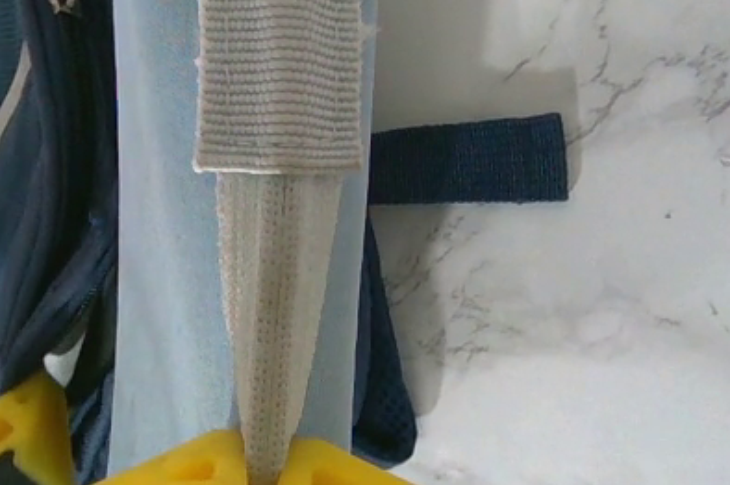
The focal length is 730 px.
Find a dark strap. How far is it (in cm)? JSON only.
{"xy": [512, 160], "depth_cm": 20.3}
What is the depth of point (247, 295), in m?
0.09
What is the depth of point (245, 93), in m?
0.08
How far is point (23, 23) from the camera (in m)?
0.20
